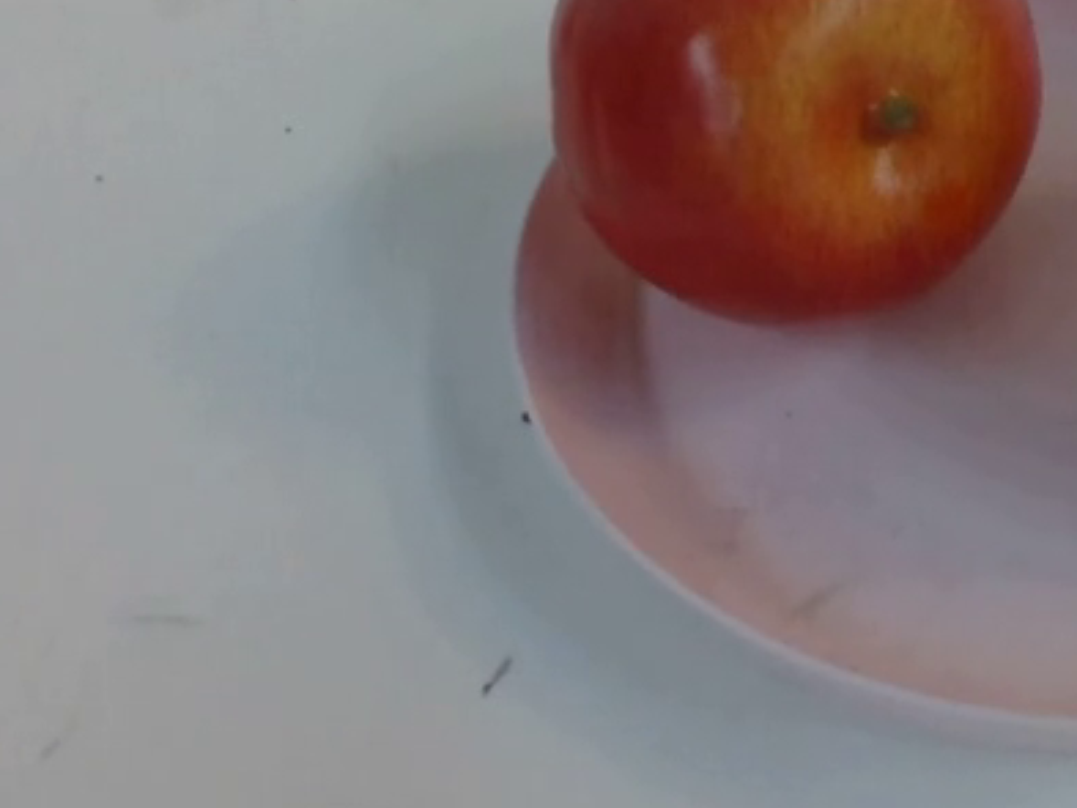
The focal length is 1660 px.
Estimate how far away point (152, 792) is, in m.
0.249
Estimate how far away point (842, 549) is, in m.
0.261
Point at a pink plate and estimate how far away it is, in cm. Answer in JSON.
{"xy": [916, 499], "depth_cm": 26.6}
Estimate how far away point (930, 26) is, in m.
0.227
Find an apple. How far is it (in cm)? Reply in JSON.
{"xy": [796, 75], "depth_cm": 22.3}
